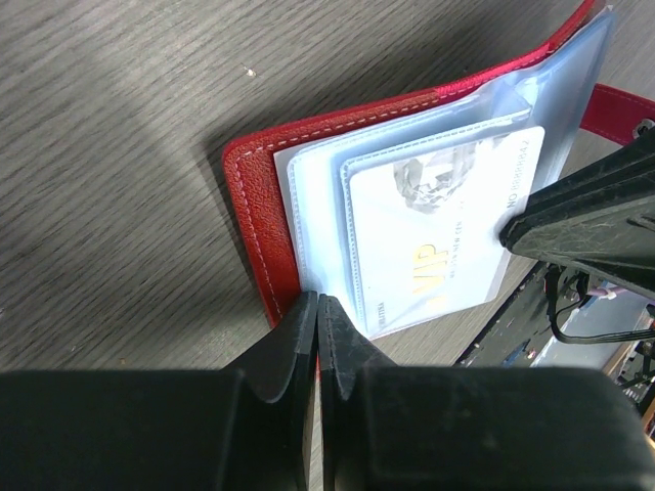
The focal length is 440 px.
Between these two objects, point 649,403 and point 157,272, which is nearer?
point 157,272

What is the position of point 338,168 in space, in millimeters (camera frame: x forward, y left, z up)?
(114, -3, 20)

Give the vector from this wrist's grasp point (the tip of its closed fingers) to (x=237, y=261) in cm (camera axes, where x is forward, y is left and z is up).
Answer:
(-2.1, 2.1, 1.4)

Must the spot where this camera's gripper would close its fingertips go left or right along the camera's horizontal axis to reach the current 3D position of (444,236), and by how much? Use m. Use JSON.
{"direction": "right", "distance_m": 0.042}

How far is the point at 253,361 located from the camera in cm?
8.6

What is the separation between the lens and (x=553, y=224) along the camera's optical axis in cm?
13.3

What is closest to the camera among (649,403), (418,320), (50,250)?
(50,250)

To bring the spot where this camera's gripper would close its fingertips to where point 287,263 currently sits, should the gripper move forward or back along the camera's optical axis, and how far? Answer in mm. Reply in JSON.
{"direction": "back", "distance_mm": 19}

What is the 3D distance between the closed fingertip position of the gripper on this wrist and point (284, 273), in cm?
2.1

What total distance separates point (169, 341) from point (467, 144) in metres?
0.097

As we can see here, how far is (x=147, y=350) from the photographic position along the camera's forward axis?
120 mm

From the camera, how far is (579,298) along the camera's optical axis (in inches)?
14.58

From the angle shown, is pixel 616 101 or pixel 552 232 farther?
pixel 616 101

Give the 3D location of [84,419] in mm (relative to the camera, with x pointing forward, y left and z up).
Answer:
(31, 17, -12)

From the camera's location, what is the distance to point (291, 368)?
0.081 meters

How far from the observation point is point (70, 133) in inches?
3.46

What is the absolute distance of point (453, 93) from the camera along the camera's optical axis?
0.116 m

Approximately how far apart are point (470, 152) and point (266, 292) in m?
0.070

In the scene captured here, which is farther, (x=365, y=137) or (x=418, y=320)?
(x=418, y=320)

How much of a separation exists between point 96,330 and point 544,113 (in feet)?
0.453

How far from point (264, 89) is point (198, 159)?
0.082 ft

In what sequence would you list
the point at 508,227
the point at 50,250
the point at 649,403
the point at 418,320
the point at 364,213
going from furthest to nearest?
the point at 649,403 → the point at 418,320 → the point at 508,227 → the point at 364,213 → the point at 50,250

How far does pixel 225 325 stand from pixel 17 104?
7.9cm

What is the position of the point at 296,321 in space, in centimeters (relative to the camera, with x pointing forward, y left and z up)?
(11.2, 0.8, -1.9)

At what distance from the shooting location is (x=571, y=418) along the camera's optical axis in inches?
1.24

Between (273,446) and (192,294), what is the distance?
7.8 cm

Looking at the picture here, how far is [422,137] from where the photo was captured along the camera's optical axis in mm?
115
